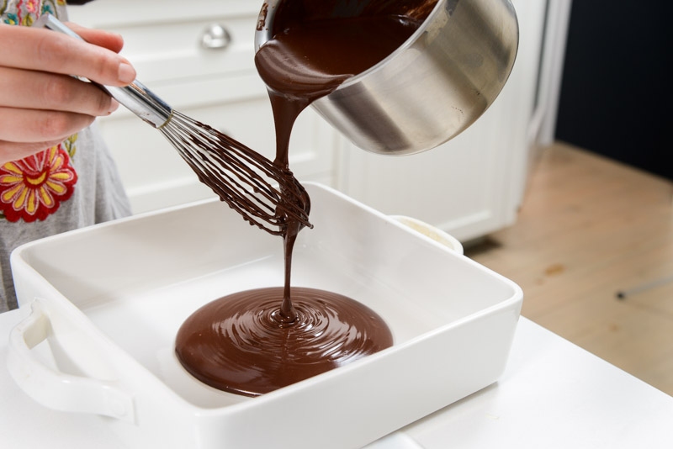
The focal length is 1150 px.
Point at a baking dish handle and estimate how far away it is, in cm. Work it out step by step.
Position in the image: (57, 380)
Edge pixels: (10, 336), (133, 422)
Span in the image = √((133 - 10)² + (422 - 336)²) = 150 px
Physical span ≈ 9.3 cm
Depth = focal length · physical span / span in the image = 1150 · 9.3 / 150 = 71.3 cm
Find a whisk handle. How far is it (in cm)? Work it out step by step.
Position in the image: (121, 94)
Edge pixels: (40, 17), (165, 123)
Span in the image = √((165 - 40)² + (123 - 17)²) = 164 px
Physical span ≈ 11.3 cm
Depth = focal length · physical span / span in the image = 1150 · 11.3 / 164 = 79.2 cm
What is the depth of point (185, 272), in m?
0.970
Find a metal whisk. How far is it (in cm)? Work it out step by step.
Position in the image: (216, 158)
Edge pixels: (37, 22), (312, 226)
Span in the image = √((312 - 37)² + (226 - 22)²) = 342 px
Physical span ≈ 25.9 cm
Depth = focal length · physical span / span in the image = 1150 · 25.9 / 342 = 87.1 cm
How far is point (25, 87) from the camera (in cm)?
74.9
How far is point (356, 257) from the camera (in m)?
0.986
